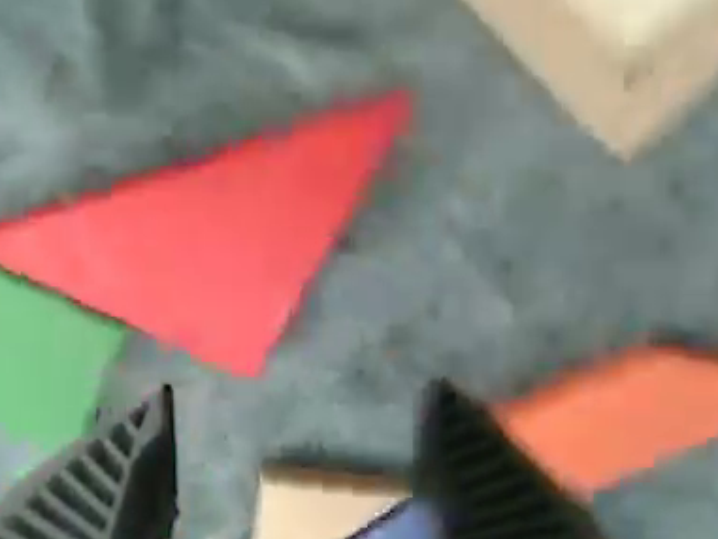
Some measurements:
> Checking: how far is pixel (536, 178) from my camera right now? No need to be exact.
18 cm
> How far into the scene is pixel (507, 245), counting from the camera? No need to be exact.
18 cm
> What's the straight distance from pixel (536, 178) over to pixel (419, 293)? No need to be exact.
3 cm
> Report the point-to-point distance between pixel (236, 421) and pixel (507, 245). No need to be exact.
7 cm
> So how far away from us is pixel (685, 179) in this picture? No need to be exact.
18 cm
> how far away is pixel (690, 66) from the camera in this shot
No need to be exact.
17 cm
